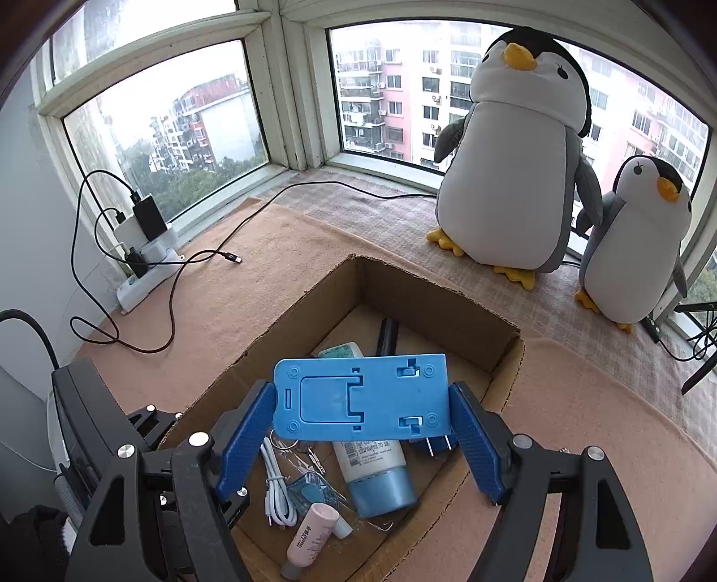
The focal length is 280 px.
Q: Am I right that the spot at pixel column 183, row 288 is closer to the camera than the flat blue plastic phone stand at column 363, row 399, or not?
[a] Yes
[b] No
A: b
Q: Is the camera closer to the open brown cardboard box at column 430, row 305 than to the spot at pixel column 335, row 210?
[a] No
[b] Yes
A: b
Q: Give me the range from the camera to the spot at pixel column 419, row 186.
[a] 17.2 in
[b] 26.5 in
A: a
Q: What is the Euclidean distance between the open brown cardboard box at column 430, row 305 and the flat blue plastic phone stand at column 363, row 399?
[a] 2.7 in
[b] 11.5 in
[c] 1.3 in
[d] 5.6 in
A: d
Q: Between the spot at pixel column 137, row 329 and the spot at pixel column 288, row 454, what's closest to the camera?
[a] the spot at pixel column 137, row 329
[b] the spot at pixel column 288, row 454
A: b
